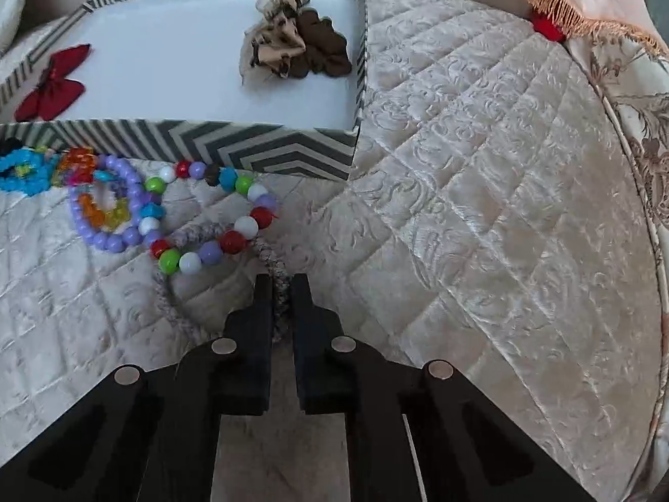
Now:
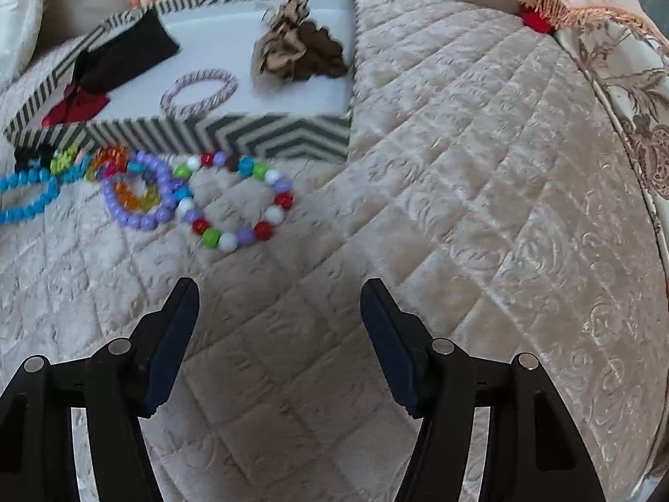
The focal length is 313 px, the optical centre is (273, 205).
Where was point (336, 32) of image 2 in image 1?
[339, 24]
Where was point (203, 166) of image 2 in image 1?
[178, 177]
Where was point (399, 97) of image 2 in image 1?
[408, 104]
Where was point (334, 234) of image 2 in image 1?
[327, 273]
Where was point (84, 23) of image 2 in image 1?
[70, 3]
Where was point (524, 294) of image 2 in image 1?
[531, 344]
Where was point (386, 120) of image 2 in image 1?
[393, 132]
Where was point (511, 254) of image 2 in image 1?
[521, 299]
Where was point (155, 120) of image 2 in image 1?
[125, 123]
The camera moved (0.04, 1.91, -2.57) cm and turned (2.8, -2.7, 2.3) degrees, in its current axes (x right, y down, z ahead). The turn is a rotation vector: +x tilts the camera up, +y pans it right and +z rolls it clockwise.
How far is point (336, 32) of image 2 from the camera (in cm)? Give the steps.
Same point in image 1: (339, 24)
Lens distortion: too large to triangulate
Depth ~ 25.7 cm
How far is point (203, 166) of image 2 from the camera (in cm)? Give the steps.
Same point in image 1: (178, 177)
Lens distortion: small
With the camera's turn undone = (178, 177) rotated by (-2.8, 2.7, -2.3) degrees = (193, 196)
Shift in y = 196 - 166 = 30 px
Pixels from centre = 196 - 205 = -9 px
Depth = (focal length * move down - pixels from centre * move ahead) / shift = (313 * 1.91 - (-9) * (-2.57)) / 30 = (597.83 - 23.13) / 30 = 574.7 / 30 = 19.2 cm
